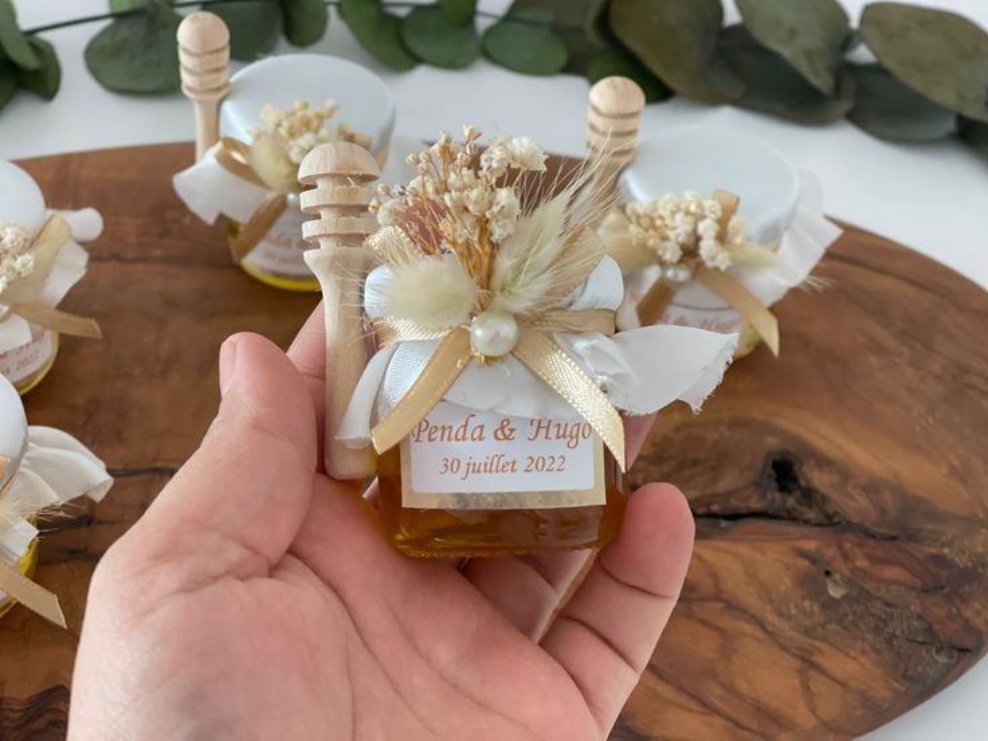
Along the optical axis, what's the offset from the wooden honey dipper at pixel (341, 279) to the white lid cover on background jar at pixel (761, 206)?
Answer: The white lid cover on background jar at pixel (761, 206) sits 0.087 metres further back.
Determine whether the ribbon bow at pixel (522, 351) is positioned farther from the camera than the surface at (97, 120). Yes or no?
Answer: no
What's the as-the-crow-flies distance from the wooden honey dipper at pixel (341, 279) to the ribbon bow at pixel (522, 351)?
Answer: I get 0.044 metres.
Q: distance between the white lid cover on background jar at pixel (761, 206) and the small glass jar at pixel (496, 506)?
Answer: About 0.144 metres apart.
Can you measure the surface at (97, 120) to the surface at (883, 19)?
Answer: I'd say 0.263 metres.
